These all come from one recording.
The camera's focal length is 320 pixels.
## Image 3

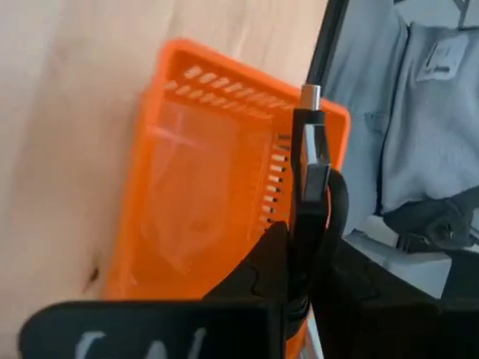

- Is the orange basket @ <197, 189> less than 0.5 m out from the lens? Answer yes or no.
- yes
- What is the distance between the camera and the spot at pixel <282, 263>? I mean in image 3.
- 0.073 m
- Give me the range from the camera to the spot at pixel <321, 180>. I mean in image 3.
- 0.075 m
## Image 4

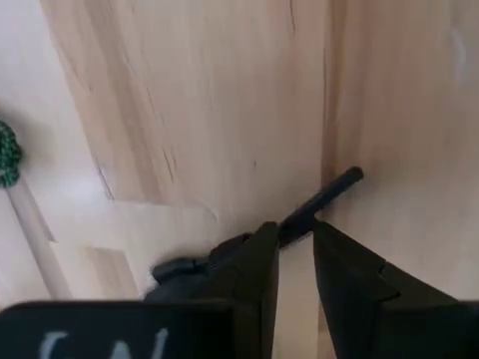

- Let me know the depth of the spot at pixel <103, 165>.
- 0.145 m
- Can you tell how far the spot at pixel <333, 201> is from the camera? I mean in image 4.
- 0.119 m
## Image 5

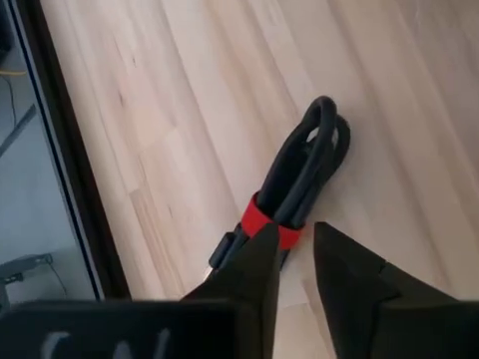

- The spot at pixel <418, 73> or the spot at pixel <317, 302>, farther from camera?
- the spot at pixel <317, 302>
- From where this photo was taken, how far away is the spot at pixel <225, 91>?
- 0.185 m
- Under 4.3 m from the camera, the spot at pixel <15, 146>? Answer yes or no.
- yes
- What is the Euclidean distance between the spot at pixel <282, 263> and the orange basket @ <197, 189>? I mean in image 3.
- 0.141 m
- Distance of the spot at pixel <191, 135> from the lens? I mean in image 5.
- 0.205 m
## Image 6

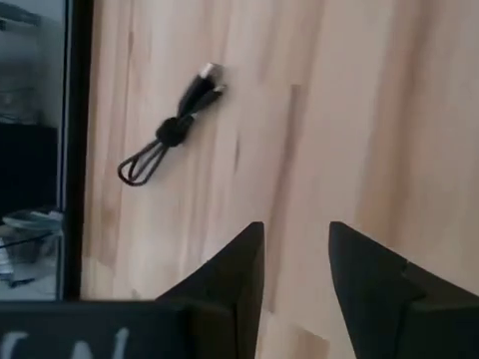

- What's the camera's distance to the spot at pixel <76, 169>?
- 0.364 m
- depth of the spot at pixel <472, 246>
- 0.151 m
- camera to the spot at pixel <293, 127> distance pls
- 0.210 m
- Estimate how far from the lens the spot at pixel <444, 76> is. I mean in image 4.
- 0.091 m
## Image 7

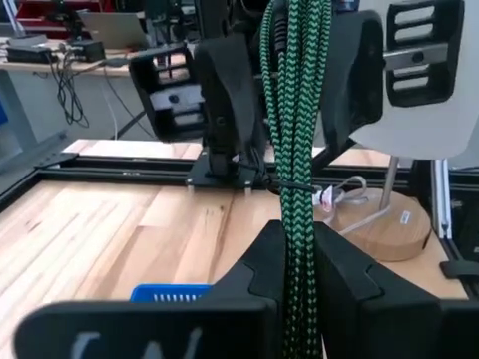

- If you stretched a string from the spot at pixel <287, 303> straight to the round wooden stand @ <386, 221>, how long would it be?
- 0.427 m
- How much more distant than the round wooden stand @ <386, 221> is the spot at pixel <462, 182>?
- 0.112 m
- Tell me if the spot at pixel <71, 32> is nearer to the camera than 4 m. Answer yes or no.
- yes
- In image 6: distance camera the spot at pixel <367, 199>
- 0.182 m
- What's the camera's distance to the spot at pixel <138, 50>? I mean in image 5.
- 0.227 m
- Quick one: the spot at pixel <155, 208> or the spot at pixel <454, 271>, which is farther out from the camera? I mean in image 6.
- the spot at pixel <155, 208>
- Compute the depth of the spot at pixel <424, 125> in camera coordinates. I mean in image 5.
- 0.124 m
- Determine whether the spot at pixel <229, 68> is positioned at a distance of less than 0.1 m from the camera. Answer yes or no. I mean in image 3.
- no
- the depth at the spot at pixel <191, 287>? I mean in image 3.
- 0.215 m
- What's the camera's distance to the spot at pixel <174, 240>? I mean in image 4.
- 0.152 m
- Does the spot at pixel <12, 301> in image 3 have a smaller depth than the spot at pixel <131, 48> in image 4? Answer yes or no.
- no
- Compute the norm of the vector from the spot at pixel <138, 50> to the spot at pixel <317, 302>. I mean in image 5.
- 0.197 m
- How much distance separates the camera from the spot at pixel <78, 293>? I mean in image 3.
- 0.184 m
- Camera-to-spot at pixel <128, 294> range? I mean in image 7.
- 0.422 m
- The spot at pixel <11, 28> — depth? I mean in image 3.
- 0.150 m
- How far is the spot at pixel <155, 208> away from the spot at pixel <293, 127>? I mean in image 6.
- 0.152 m
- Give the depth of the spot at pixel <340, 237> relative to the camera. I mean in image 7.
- 0.090 m
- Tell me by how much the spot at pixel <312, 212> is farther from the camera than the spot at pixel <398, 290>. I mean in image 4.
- 0.060 m
